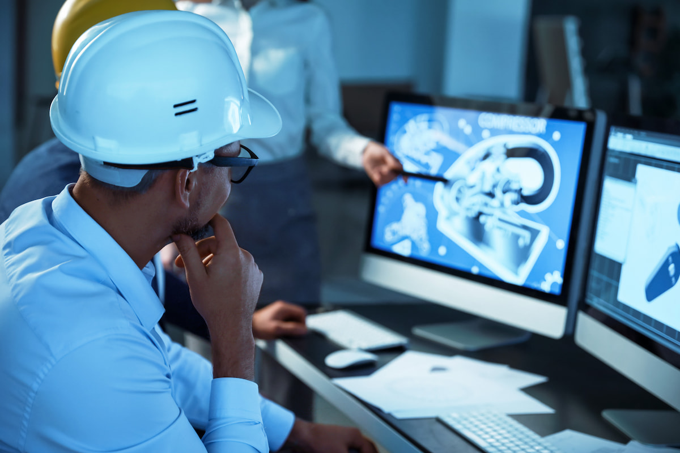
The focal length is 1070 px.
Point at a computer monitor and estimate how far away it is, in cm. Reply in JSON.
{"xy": [486, 213], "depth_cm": 195.2}
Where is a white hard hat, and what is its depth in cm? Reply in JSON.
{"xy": [156, 92], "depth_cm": 140.5}
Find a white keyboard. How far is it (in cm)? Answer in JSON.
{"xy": [353, 330], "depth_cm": 205.4}
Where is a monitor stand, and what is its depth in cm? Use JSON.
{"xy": [472, 334], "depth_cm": 205.6}
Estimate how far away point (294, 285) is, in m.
2.463
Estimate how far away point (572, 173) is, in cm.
185.4
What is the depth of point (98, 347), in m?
1.337
